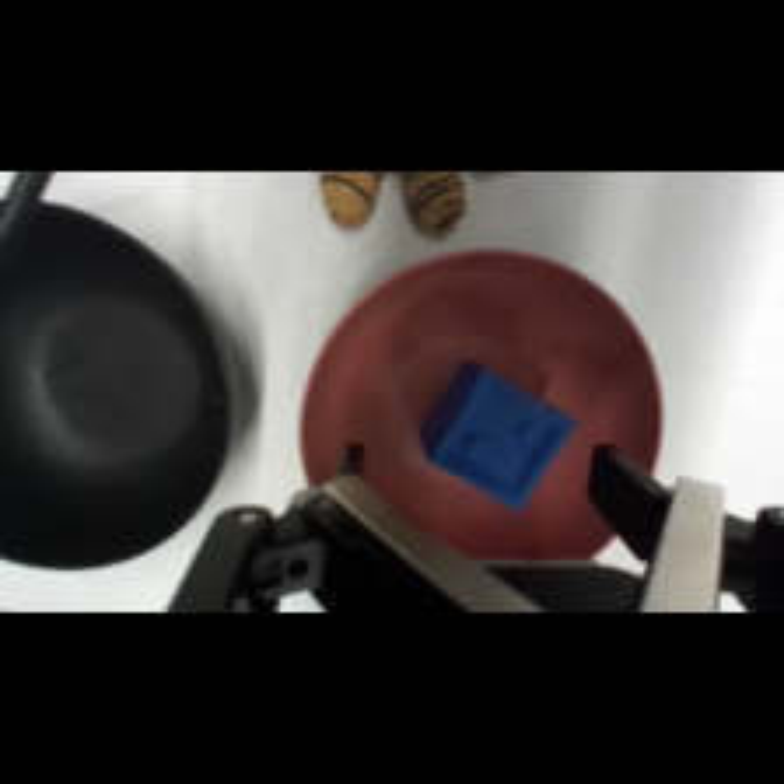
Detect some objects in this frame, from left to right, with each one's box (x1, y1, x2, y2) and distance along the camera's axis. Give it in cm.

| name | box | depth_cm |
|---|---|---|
| black bowl | [0, 206, 231, 570] | 24.9 |
| red bowl | [301, 252, 662, 560] | 23.4 |
| tiger plush toy | [322, 172, 466, 234] | 21.0 |
| blue cube | [424, 364, 578, 508] | 20.4 |

